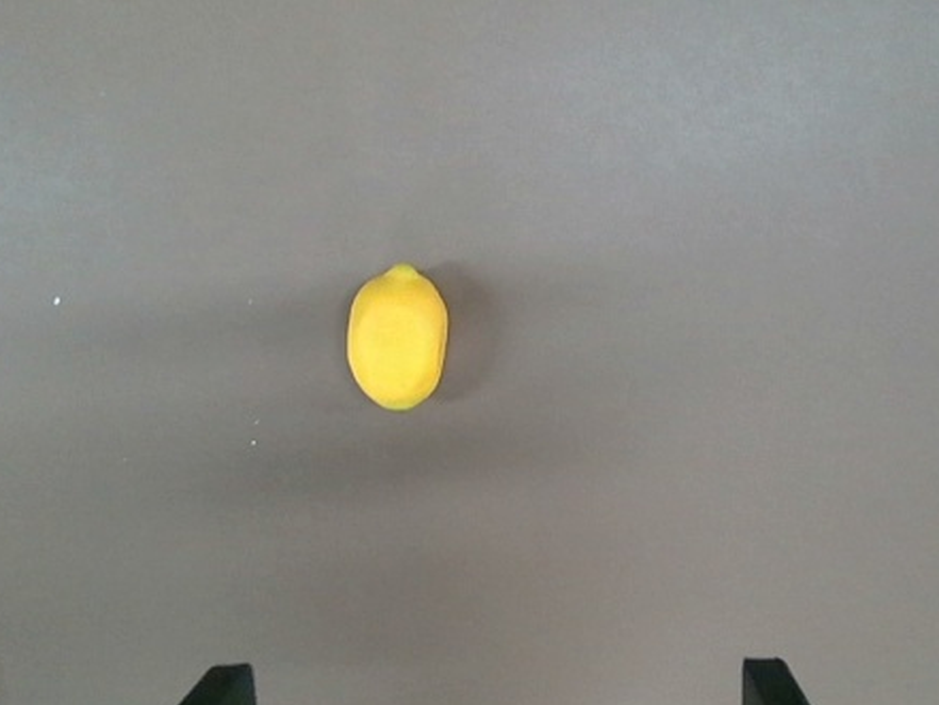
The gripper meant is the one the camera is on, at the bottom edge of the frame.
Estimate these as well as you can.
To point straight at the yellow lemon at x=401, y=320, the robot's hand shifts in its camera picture up.
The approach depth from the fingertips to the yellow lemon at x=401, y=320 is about 34 cm.
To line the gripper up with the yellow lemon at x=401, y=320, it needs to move 8 cm left.
